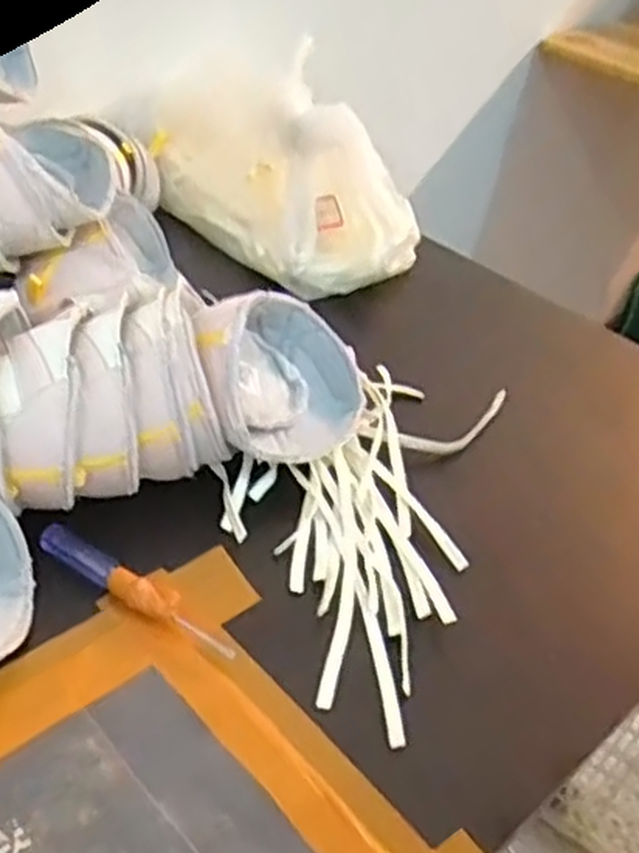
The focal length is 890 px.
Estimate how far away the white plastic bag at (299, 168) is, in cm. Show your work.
Edges: (209, 66), (345, 294)
True span across the view ~ 22.7 cm
Span in the image = sqrt((345 - 209)**2 + (294 - 66)**2) = 265 px
Distance from the camera = focal length * true span / span in the image = 890 * 22.7 / 265 = 76.2 cm
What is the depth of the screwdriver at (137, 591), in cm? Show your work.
Edges: (40, 535), (235, 653)
True span across the view ~ 11.8 cm
Span in the image = sqrt((235 - 40)**2 + (653 - 535)**2) = 228 px
Distance from the camera = focal length * true span / span in the image = 890 * 11.8 / 228 = 46.1 cm
